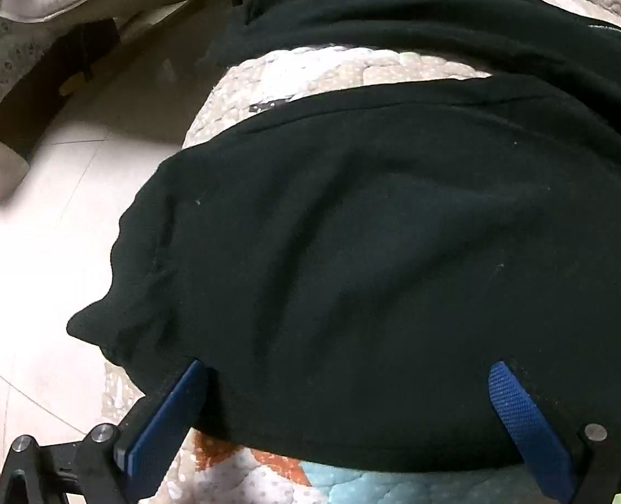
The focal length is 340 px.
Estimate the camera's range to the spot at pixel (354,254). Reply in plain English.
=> The spot at pixel (354,254) lies at roughly 0.120 m from the camera.
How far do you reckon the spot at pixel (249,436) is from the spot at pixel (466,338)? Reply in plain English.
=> The segment joining the spot at pixel (249,436) and the spot at pixel (466,338) has a length of 0.083 m.
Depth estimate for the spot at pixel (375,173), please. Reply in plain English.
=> Relative to the camera, the spot at pixel (375,173) sits at a depth of 0.131 m.
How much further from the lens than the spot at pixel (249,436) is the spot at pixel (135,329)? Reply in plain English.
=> Along the optical axis, the spot at pixel (135,329) is offset behind the spot at pixel (249,436) by 0.022 m.
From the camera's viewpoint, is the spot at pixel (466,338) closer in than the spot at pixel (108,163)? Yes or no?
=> yes
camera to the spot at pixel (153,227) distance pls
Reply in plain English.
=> The camera is separated from the spot at pixel (153,227) by 0.148 m.
